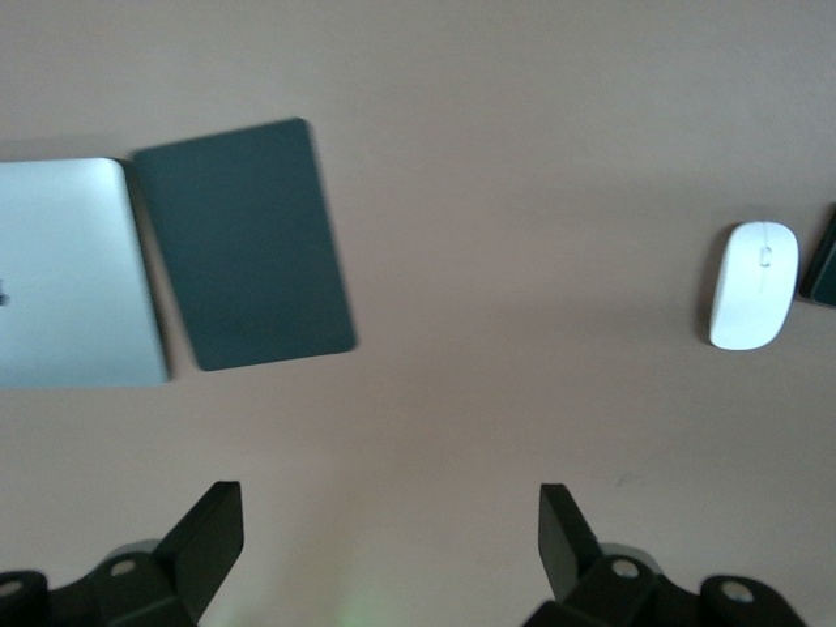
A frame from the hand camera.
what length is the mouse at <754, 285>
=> 0.111 metres.
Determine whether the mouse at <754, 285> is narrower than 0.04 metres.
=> No.
